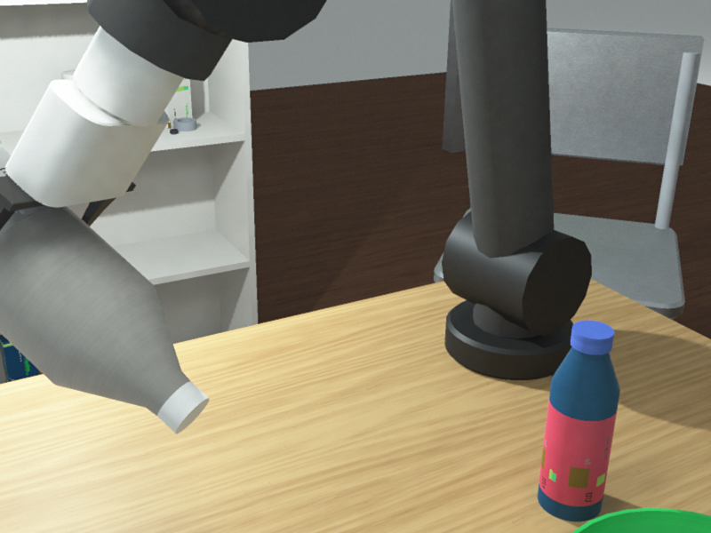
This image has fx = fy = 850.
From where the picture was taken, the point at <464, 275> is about 34.2 inches away.
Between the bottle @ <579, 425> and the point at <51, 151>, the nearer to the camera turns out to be the point at <51, 151>.
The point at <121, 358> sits 20.3 inches from the camera.
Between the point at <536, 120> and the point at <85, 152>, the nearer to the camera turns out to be the point at <85, 152>.
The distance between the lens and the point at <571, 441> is 25.0 inches.
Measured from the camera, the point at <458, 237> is 34.5 inches away.
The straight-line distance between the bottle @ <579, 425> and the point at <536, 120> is 11.2 inches.
